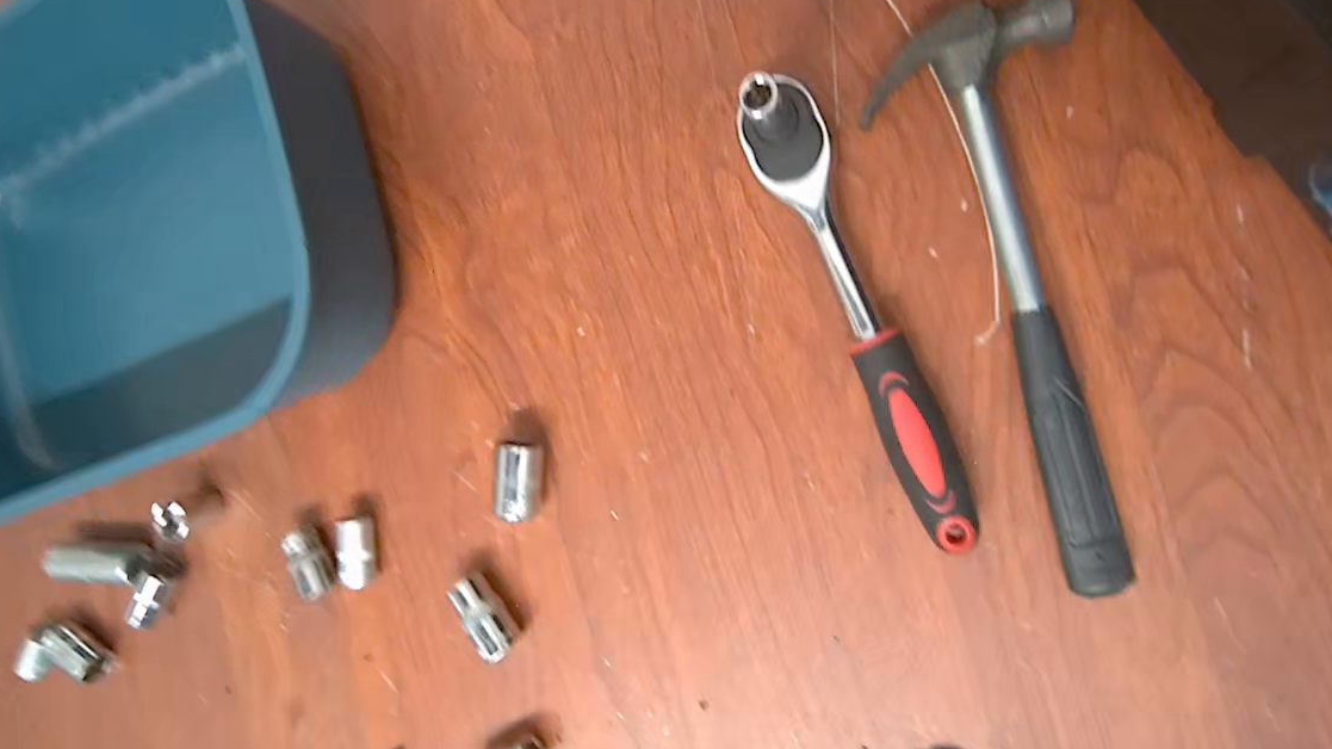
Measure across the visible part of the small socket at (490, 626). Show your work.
Actual size ≈ 3.2 cm
Edge pixels: (464, 576), (505, 655)
Size in the image = √((505 − 464)² + (655 − 576)²) = 89 px
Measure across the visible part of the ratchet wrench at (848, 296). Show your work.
Actual size ≈ 14.7 cm
Edge pixels: (758, 73), (953, 553)
Size in the image = √((953 − 758)² + (553 − 73)²) = 518 px
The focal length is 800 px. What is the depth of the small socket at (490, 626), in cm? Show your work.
Depth = focal length × actual size ÷ size in the image = 800 × 3.2 ÷ 89 = 28.8 cm
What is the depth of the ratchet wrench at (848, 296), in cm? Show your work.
Depth = focal length × actual size ÷ size in the image = 800 × 14.7 ÷ 518 = 22.7 cm
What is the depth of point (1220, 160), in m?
0.23
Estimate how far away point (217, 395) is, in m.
0.34
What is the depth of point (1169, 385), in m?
0.24
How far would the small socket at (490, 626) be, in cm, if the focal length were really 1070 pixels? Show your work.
Depth = focal length × actual size ÷ size in the image = 1070 × 3.2 ÷ 89 = 38.5 cm
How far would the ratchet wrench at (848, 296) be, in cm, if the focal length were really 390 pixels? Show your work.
Depth = focal length × actual size ÷ size in the image = 390 × 14.7 ÷ 518 = 11.1 cm
